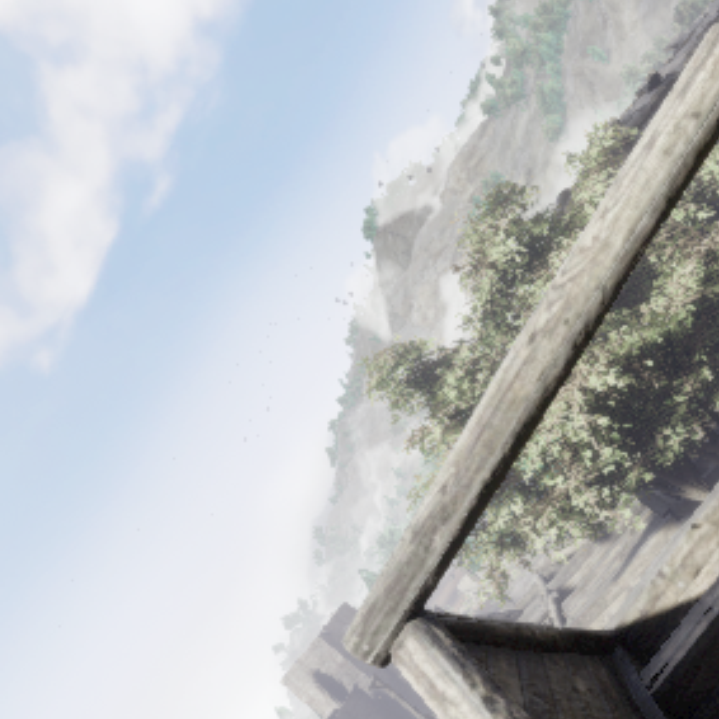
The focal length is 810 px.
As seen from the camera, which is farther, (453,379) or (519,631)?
(453,379)

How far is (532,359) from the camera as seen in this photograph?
607 centimetres

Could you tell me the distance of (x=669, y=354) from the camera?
53.8ft

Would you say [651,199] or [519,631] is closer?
[651,199]

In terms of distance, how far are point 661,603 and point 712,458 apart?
9625 millimetres

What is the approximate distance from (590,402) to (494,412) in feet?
34.4

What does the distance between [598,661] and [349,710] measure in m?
52.3

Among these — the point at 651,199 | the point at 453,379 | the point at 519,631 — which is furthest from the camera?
the point at 453,379

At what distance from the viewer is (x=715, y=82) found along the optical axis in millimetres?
5863

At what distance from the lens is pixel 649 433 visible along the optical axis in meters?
18.0

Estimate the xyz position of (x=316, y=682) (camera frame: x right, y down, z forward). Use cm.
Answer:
(-332, 2531, 5992)

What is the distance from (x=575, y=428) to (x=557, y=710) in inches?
372

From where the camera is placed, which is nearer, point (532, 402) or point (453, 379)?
point (532, 402)

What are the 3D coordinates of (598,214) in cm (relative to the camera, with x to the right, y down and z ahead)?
(163, -93, 608)

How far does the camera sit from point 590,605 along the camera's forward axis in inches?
928

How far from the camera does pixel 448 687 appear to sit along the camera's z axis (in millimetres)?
5434

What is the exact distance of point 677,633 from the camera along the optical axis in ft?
27.0

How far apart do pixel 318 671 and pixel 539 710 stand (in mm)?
62633

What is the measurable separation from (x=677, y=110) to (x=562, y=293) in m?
1.33

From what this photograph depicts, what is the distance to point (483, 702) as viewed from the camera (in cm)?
516

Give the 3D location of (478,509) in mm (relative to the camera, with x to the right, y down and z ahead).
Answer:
(900, 1185, 6190)

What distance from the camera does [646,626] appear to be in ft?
33.4

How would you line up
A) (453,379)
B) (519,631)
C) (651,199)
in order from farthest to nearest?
1. (453,379)
2. (519,631)
3. (651,199)
